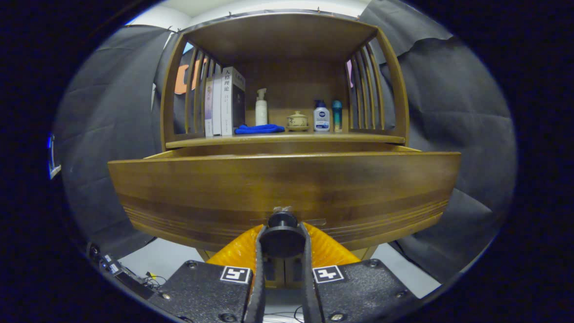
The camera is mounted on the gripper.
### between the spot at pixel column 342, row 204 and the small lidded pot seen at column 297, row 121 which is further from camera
The small lidded pot seen at column 297, row 121

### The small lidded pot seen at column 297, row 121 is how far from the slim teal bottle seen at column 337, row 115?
17.4 cm

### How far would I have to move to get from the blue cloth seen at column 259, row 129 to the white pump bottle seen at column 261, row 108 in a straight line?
13.4 cm

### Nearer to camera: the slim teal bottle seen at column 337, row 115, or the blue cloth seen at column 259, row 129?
The blue cloth

